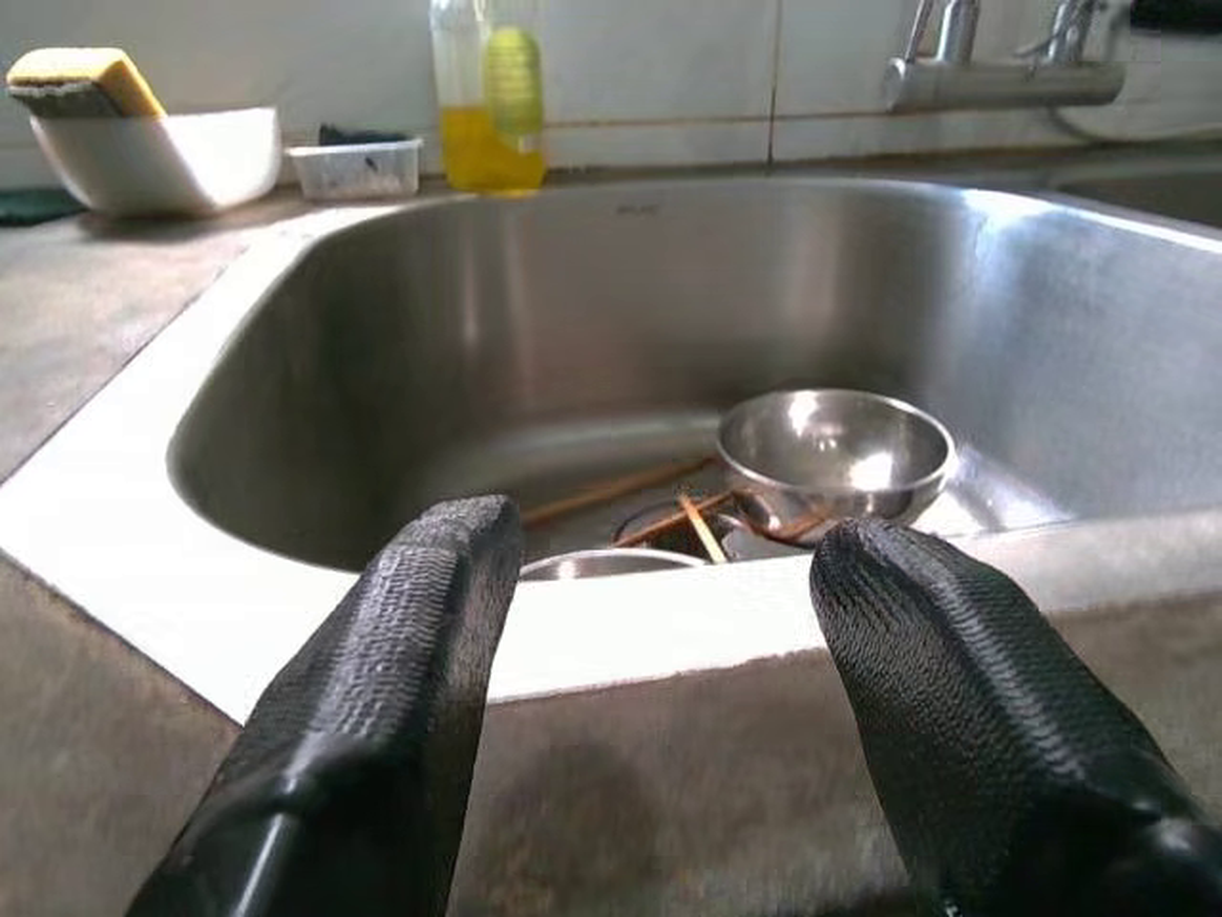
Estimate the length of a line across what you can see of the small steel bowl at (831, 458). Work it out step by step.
Actual size ≈ 14.6 cm
Edges: (728, 484), (945, 431)
Size in pixels = √((945 - 728)² + (484 - 431)²) = 223 px
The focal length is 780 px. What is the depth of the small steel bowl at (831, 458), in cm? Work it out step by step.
Depth = focal length × actual size / size in pixels = 780 × 14.6 / 223 = 51.1 cm
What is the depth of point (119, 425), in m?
0.207
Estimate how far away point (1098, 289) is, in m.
0.433
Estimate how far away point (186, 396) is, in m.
0.226
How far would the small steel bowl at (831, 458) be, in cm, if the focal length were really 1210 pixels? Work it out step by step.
Depth = focal length × actual size / size in pixels = 1210 × 14.6 / 223 = 79.2 cm
